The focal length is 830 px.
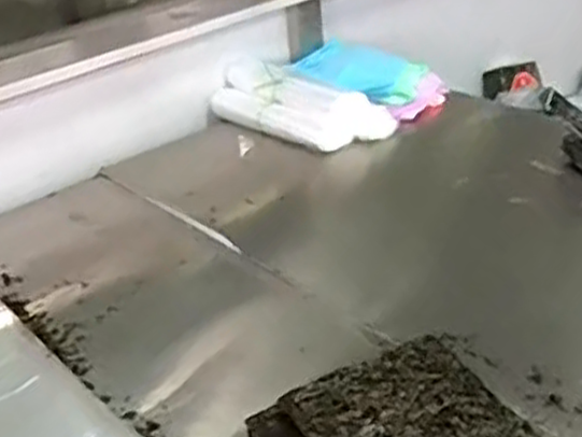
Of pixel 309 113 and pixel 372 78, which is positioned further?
pixel 372 78

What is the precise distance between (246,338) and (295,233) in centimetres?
75.4

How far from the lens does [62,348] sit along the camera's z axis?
124.2 cm

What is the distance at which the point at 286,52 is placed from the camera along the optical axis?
6.763 ft

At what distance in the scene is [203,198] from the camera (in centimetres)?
174.6

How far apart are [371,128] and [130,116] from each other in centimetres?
53.7

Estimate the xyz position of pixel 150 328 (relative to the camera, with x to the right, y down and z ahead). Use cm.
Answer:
(-25.0, 19.6, 148.7)

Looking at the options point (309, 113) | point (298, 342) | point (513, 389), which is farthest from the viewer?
point (309, 113)

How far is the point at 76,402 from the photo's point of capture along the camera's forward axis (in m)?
1.125

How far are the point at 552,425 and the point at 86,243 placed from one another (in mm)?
954

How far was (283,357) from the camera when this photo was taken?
115.2cm

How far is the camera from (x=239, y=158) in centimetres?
179.6

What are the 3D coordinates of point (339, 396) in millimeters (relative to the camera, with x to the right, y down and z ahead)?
(47, 171, 801)

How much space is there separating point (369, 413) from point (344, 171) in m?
1.085

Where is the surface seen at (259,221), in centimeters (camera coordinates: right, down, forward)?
(-7.0, 0.6, 186.6)

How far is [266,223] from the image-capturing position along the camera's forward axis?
6.150 feet

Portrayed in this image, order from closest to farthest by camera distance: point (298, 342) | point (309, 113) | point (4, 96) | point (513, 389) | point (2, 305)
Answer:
point (513, 389), point (298, 342), point (2, 305), point (4, 96), point (309, 113)

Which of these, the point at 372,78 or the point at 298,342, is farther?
the point at 372,78

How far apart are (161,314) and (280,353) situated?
15.35 inches

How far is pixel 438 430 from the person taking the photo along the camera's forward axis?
76.3cm

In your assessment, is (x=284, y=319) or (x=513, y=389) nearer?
(x=513, y=389)

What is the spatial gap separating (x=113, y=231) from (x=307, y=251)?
527mm

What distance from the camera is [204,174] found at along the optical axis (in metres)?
1.785
